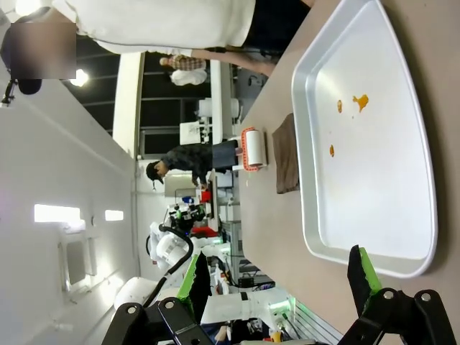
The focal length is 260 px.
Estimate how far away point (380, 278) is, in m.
0.28
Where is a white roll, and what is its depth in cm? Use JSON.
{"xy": [254, 141], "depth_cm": 76.1}
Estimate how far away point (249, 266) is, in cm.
255.9
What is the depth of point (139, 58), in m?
5.41
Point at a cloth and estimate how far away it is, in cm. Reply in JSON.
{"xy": [284, 143], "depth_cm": 59.7}
